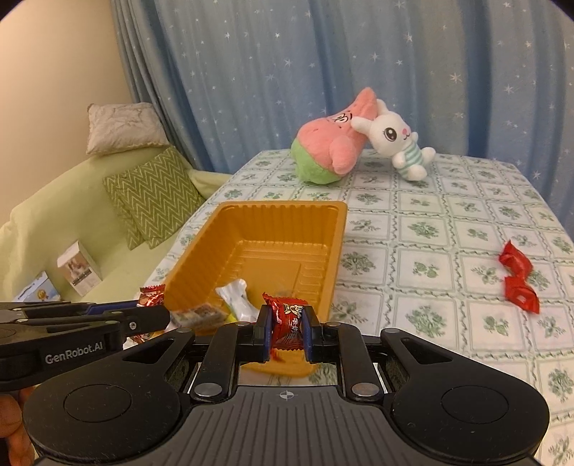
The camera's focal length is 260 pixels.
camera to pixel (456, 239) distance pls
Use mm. 371 millimetres
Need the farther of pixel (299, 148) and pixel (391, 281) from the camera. pixel (299, 148)
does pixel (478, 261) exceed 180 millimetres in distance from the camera yes
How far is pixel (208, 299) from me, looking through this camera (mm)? 374 millimetres
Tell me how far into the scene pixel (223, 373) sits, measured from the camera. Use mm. 64 millimetres
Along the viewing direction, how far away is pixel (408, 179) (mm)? 520 millimetres
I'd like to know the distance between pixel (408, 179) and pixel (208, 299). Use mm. 460 millimetres
